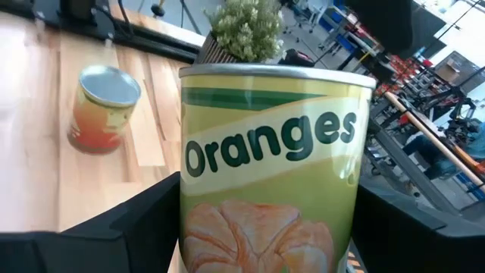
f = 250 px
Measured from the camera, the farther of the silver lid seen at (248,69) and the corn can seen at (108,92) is the corn can.
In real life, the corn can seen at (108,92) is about 11.8 centimeters long.
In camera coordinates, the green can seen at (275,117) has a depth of 6.6 centimeters.
